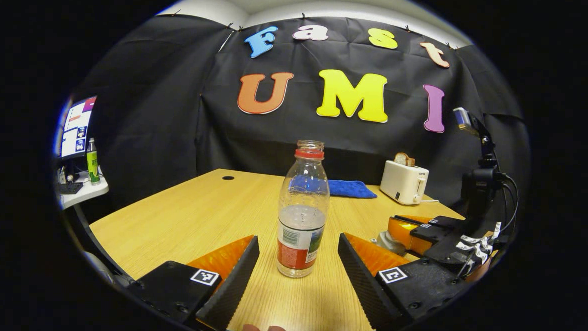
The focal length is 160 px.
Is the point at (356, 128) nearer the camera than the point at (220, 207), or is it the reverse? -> The nearer one is the point at (220, 207).
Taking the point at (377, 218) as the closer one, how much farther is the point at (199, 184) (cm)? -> 15.2 cm.
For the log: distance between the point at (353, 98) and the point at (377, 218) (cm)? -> approx 60.1 cm
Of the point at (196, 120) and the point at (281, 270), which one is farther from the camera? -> The farther one is the point at (196, 120).
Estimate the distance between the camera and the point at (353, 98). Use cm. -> Roughly 66.0 cm.
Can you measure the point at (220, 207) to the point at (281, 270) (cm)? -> Approximately 26.6 cm.
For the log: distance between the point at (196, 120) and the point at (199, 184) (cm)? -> roughly 50.2 cm
